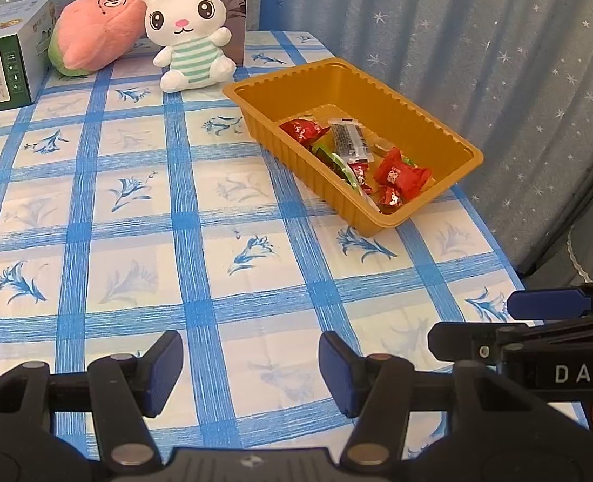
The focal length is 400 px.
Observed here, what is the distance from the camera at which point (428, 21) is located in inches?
30.01

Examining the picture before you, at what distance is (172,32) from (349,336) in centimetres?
47.5

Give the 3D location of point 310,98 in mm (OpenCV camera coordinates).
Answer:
(24, -207, 561)

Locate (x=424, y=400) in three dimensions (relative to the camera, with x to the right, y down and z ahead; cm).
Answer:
(3.2, 3.8, 9.0)

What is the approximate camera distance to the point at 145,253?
0.375m

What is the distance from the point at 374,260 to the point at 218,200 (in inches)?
7.06

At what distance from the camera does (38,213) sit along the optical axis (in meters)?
0.383

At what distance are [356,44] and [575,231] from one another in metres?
0.973

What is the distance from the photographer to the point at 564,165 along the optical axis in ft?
3.466

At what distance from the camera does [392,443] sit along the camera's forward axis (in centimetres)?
6.4

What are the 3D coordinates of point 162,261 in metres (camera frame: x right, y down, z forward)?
(-0.128, 0.020, 0.372)

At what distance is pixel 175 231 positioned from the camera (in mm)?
399

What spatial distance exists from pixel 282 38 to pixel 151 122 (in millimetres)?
414

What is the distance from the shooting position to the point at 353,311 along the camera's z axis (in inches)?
14.52

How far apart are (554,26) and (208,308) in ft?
3.535

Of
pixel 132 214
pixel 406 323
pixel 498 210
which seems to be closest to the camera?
pixel 406 323

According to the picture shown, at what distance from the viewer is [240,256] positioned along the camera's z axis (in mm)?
391

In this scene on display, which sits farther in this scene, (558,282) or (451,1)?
(558,282)

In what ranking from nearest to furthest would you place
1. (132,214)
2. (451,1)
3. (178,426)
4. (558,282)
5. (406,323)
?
(178,426)
(406,323)
(132,214)
(451,1)
(558,282)

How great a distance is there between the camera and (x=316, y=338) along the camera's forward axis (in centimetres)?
34.5

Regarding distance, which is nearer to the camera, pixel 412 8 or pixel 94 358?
pixel 94 358

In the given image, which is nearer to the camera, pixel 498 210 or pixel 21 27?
pixel 21 27

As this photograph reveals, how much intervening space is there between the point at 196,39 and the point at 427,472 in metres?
0.596
